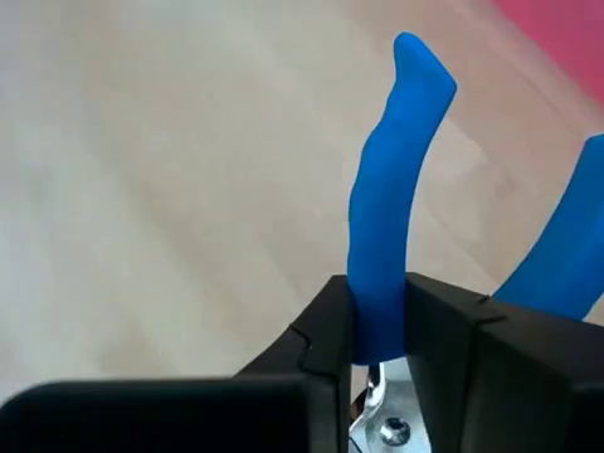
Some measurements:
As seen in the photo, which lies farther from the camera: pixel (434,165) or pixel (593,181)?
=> Pixel (434,165).
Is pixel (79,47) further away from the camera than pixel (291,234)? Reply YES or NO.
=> YES.
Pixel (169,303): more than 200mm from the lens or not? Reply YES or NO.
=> YES.
